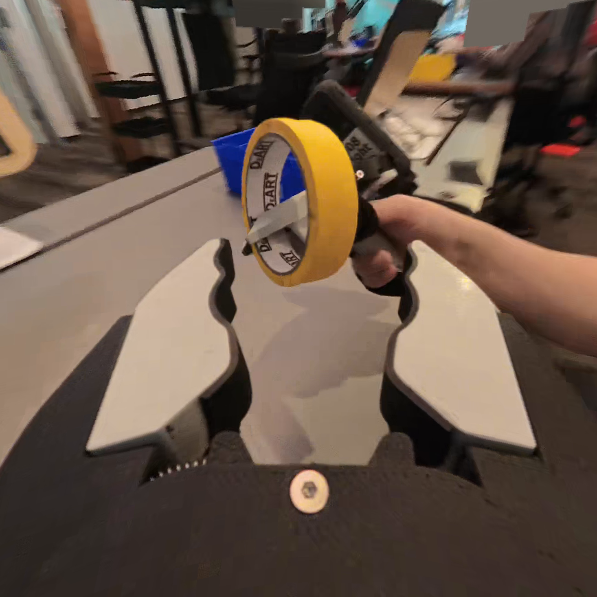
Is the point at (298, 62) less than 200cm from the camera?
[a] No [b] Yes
[b] Yes

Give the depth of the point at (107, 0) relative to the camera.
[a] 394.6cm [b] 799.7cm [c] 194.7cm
[a] 394.6cm

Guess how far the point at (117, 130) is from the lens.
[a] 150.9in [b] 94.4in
[b] 94.4in

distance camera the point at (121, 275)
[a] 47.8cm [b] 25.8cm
[a] 47.8cm

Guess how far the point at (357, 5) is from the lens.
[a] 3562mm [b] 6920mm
[a] 3562mm

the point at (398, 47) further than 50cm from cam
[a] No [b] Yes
[b] Yes

